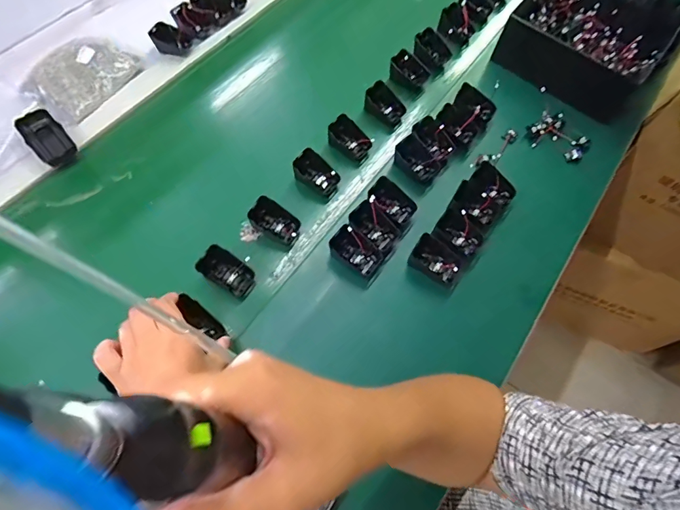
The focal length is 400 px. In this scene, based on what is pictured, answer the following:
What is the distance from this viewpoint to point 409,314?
111.7cm

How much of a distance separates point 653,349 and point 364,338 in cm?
78.8

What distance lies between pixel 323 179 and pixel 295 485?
469mm

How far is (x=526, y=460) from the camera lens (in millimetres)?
330

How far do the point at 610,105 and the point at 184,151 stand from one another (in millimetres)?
708

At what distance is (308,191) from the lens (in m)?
0.609

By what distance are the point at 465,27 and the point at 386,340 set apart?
0.797 metres

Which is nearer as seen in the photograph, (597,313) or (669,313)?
(669,313)

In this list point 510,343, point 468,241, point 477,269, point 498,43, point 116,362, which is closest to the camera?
point 116,362

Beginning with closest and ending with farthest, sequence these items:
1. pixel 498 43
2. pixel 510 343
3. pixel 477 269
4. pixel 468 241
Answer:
pixel 468 241 → pixel 498 43 → pixel 477 269 → pixel 510 343

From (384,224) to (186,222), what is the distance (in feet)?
1.129

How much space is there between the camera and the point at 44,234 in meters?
0.586

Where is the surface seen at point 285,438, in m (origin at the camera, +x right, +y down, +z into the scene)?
(-0.027, 0.090, 0.198)

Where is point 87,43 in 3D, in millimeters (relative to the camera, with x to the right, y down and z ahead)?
(-417, -349, 666)

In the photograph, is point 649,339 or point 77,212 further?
point 649,339

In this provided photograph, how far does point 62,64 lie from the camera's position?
65.7cm

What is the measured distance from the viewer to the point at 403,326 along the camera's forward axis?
1.138 m

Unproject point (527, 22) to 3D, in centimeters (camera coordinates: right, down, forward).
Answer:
(30.7, -38.1, 66.2)

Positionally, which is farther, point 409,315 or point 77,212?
point 409,315

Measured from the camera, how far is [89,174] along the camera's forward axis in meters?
0.610

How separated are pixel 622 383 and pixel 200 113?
4.512 feet

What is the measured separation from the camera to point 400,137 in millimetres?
672

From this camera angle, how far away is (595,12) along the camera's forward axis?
714 mm
